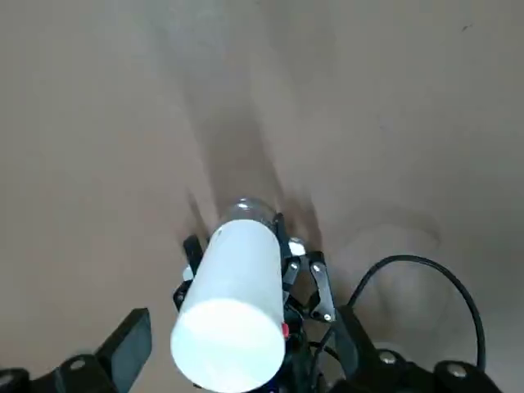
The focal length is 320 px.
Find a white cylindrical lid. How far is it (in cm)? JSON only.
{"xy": [228, 344], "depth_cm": 15.6}
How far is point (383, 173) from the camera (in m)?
0.308
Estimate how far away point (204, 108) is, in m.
0.295
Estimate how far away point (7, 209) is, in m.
0.327
